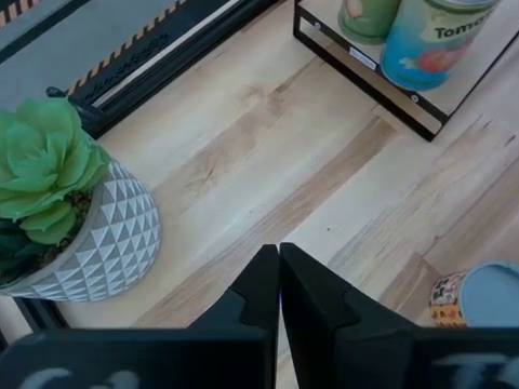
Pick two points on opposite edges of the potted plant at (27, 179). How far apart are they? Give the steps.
Real span ≈ 13.0 cm
Opposite edges: (27, 101), (27, 296)
Span in pixels = 296 - 101 = 195 px
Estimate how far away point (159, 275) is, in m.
0.343
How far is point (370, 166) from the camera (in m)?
0.358
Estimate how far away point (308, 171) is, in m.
0.364
